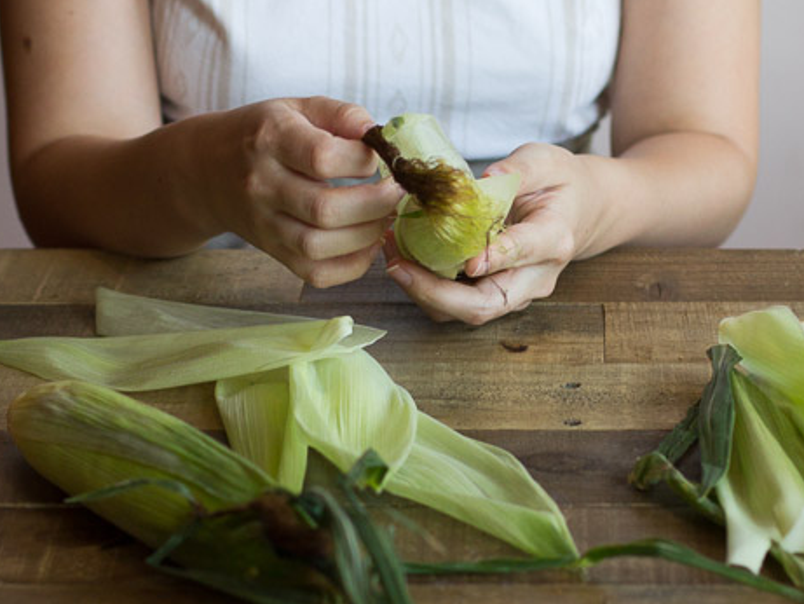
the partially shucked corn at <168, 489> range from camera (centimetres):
86.2
